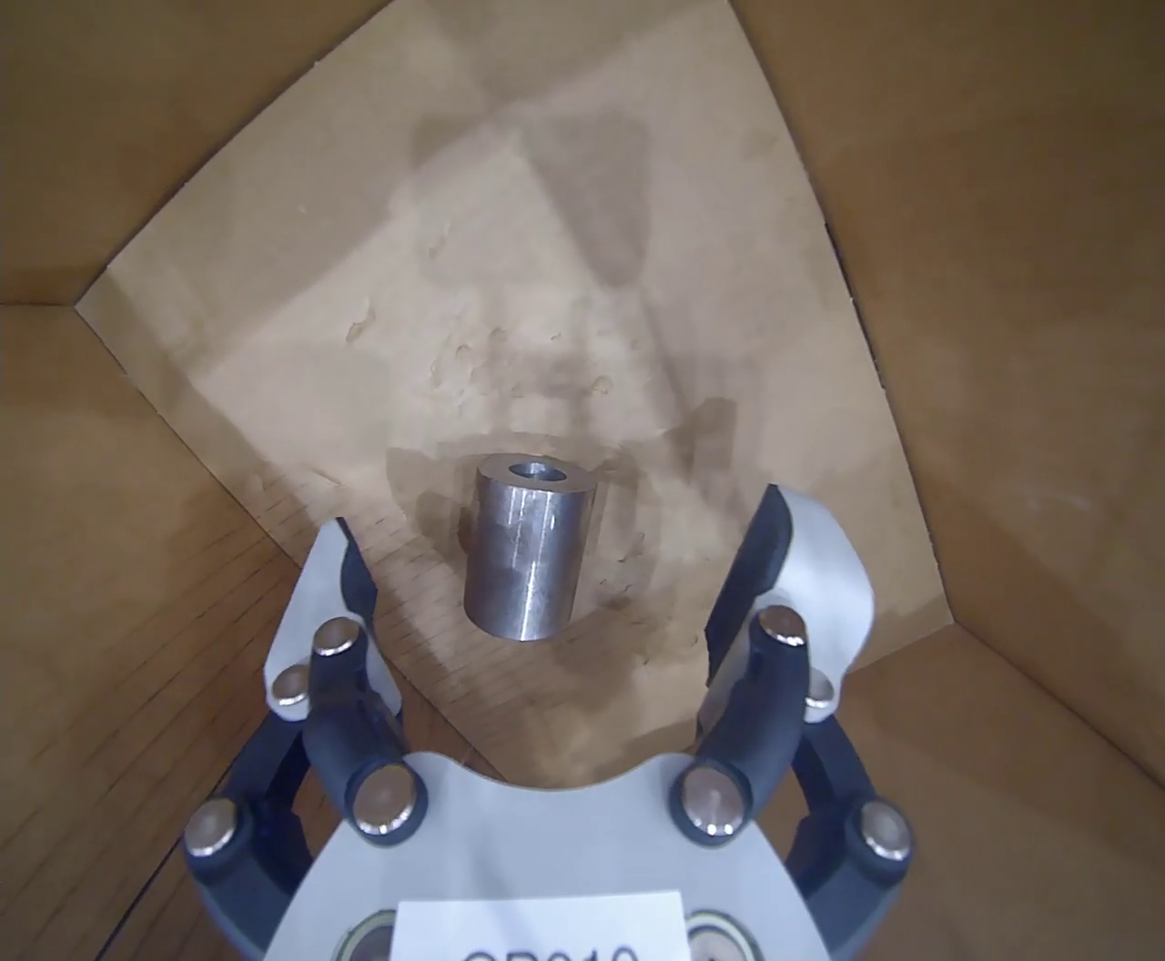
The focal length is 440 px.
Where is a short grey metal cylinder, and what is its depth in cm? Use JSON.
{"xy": [531, 519], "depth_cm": 12.4}
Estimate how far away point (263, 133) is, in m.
0.119
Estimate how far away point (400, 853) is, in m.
0.054
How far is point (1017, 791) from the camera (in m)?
0.126
